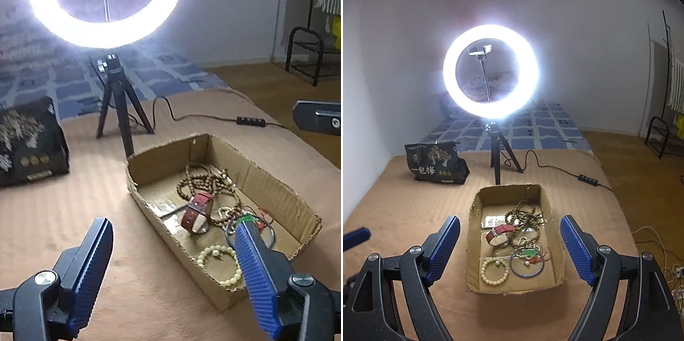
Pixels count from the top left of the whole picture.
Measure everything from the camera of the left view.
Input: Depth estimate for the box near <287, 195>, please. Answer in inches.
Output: 14.3 in
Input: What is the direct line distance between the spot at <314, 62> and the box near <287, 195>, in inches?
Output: 92.0 in
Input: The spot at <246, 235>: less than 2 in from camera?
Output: No
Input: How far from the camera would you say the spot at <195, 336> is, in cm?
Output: 26.7 cm
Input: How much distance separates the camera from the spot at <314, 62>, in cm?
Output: 213.0 cm
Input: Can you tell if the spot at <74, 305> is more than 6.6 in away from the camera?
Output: No
